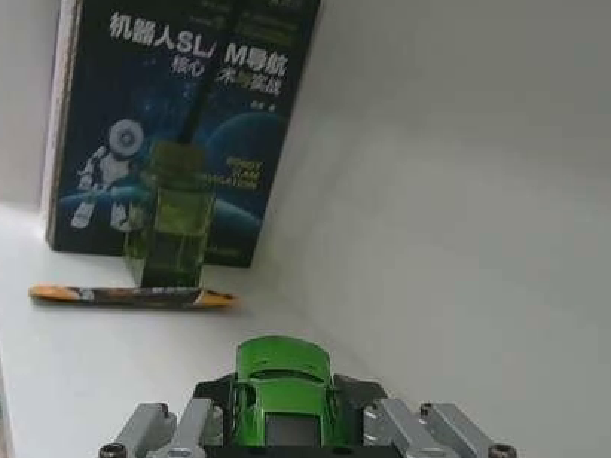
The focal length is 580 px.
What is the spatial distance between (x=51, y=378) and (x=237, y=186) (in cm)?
27.4

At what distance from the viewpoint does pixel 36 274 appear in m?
0.43

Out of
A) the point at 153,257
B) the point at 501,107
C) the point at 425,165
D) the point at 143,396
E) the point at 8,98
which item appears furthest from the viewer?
the point at 8,98

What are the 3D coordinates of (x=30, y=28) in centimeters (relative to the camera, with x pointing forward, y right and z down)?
(57.1, -27.6, -20.1)

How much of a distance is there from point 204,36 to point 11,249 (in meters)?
0.24

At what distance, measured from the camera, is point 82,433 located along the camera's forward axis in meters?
0.27

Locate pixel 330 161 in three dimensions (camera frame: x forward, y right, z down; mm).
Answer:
(474, 19, -54)

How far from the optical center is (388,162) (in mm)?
416

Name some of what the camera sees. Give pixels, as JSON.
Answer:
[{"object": "green toy car", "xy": [283, 388]}]

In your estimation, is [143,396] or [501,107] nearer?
[143,396]

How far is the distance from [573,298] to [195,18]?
352mm

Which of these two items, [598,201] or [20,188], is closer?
[598,201]

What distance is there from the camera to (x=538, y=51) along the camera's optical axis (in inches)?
12.69

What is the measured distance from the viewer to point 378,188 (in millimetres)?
423

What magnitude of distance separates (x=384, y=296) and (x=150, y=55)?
27.0 cm

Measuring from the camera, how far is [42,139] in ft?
1.99

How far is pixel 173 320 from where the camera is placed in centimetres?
41.1

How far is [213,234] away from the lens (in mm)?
547
